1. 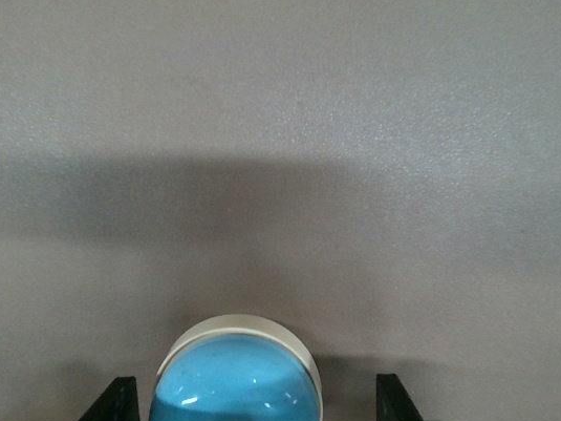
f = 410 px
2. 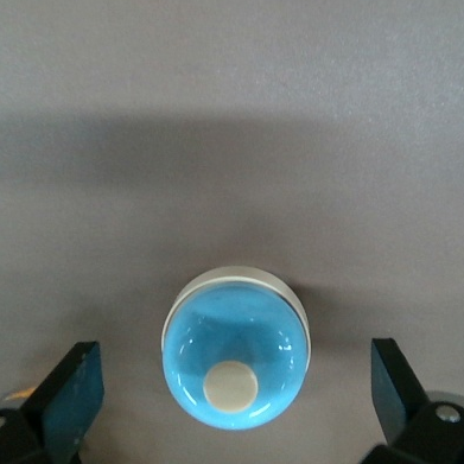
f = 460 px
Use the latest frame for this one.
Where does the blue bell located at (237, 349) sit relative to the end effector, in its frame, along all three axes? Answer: The fingertips need to go 0.0 cm to the right, 0.3 cm down and 0.5 cm forward.
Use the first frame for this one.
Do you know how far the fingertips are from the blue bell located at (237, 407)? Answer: That's about 4.2 cm.
